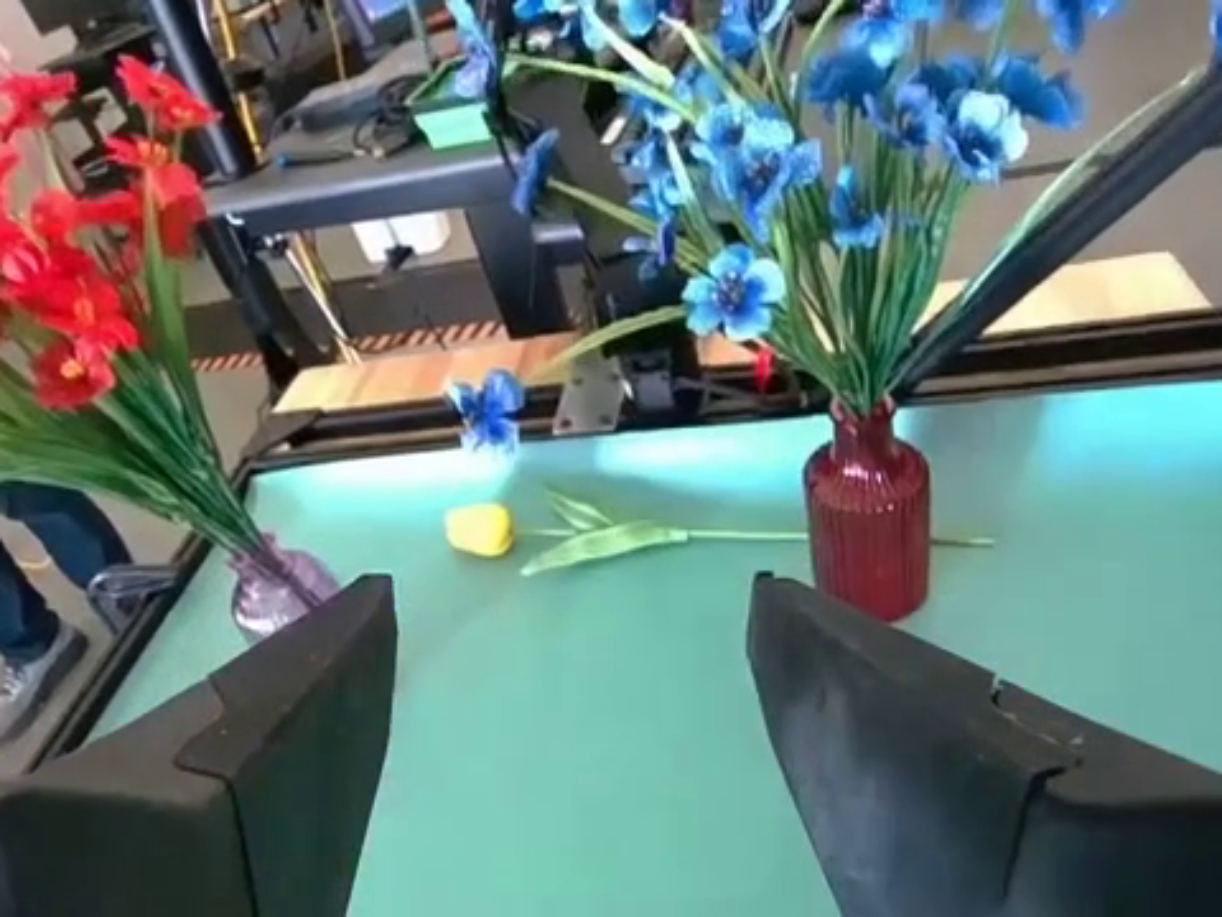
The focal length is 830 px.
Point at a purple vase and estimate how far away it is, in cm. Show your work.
Position in the image: (281, 594)
Opposite edges: (233, 608), (316, 558)
Apparent size = √((316 − 233)² + (608 − 558)²) = 97 px
True size ≈ 5.2 cm
Distance from the camera = focal length × true size / apparent size = 830 × 5.2 / 97 = 44.5 cm
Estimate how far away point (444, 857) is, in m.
0.409
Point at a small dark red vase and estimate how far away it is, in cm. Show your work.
Position in the image: (864, 469)
Opposite edges: (808, 510), (927, 510)
Apparent size = 927 − 808 = 119 px
True size ≈ 5.5 cm
Distance from the camera = focal length × true size / apparent size = 830 × 5.5 / 119 = 38.4 cm
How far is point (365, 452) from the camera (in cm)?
66.9
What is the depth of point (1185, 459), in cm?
45.0
